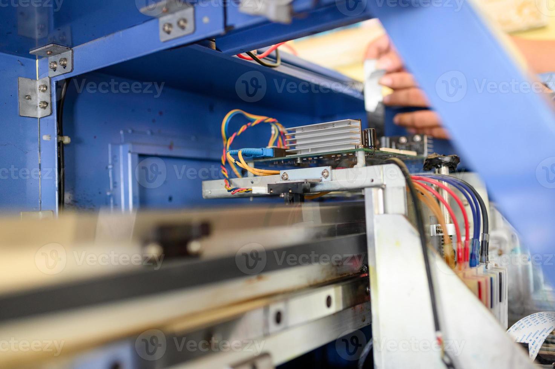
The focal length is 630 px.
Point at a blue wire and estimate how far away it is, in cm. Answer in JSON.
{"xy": [474, 215], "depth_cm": 71.0}
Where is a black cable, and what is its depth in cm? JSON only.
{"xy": [424, 252], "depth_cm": 57.0}
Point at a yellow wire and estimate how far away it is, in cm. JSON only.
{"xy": [246, 168], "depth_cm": 76.8}
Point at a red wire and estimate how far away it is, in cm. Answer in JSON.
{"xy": [454, 220], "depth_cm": 67.9}
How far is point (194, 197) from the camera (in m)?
0.968
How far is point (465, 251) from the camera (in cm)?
70.8
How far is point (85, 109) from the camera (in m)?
0.825
